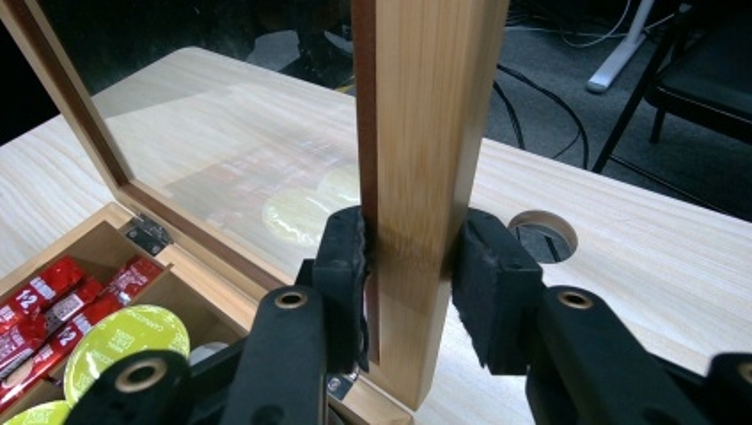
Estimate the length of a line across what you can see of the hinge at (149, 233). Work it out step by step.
Real span ≈ 1.6 cm
Edge pixels: (140, 247), (156, 224)
Span in the image = √((156 - 140)² + (247 - 224)²) = 28 px
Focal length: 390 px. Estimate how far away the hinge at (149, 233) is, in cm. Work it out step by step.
Depth = focal length × real span / span in the image = 390 × 1.6 / 28 = 22.3 cm
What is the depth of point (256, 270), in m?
0.20
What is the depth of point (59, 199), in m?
0.37
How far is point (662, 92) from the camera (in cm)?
77.4
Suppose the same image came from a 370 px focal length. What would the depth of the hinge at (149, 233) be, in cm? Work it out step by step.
Depth = focal length × real span / span in the image = 370 × 1.6 / 28 = 21.1 cm
